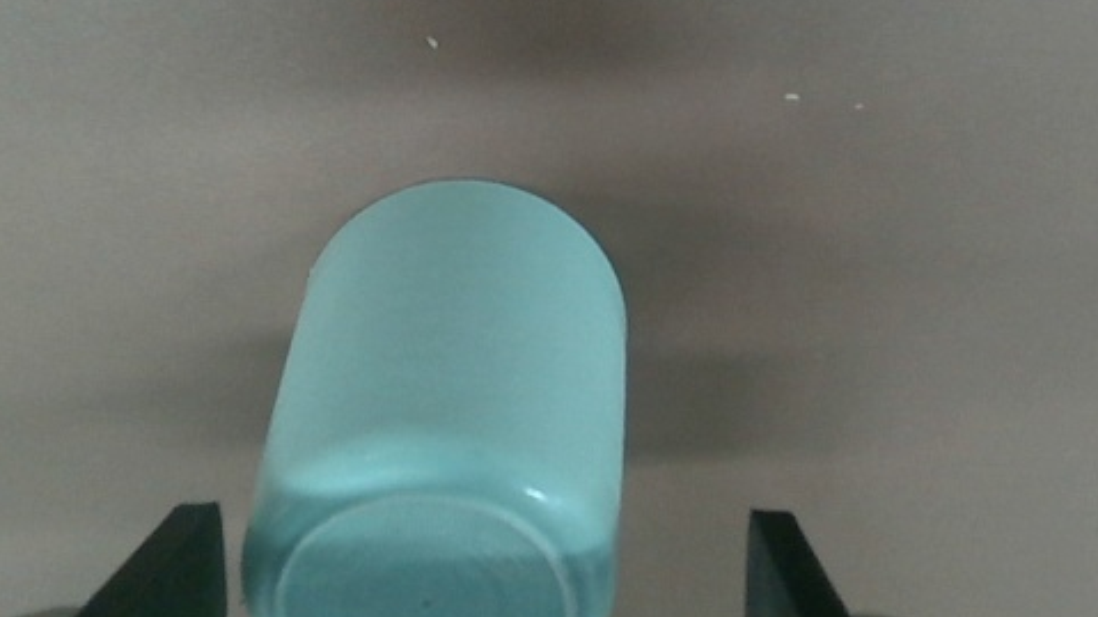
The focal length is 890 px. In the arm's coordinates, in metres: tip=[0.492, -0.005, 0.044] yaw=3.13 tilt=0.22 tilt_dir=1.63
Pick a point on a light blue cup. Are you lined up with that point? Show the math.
Light blue cup: at (427, 553)
Going straight down, the gripper lands at: (495, 530)
Error right in the picture ≈ -0.007 m
Error up in the picture ≈ 0.022 m (measured parallel to the ground, though from here the point appears below the landing spot)
Picture right, in the arm's axes = (cos(yaw), sin(yaw)) = (cos(3.13), sin(3.13)) = (-1.000, 0.012)
Picture up, in the arm's axes = (-sin(yaw), cos(yaw)) = (-0.012, -1.000)
Move = error right × picture right + error up × picture up = -0.007 × (-1.000, 0.012) + 0.022 × (-0.012, -1.000) = (0.007, -0.022) m
New position = tip + move = (0.492, -0.005) + (0.007, -0.022) = (0.499, -0.027) m
Length of the move = √(0.007² + (-0.022)²) = 0.023 m
Lined up (within 0.02 m)? 0.023 ≥ 0.02, so no
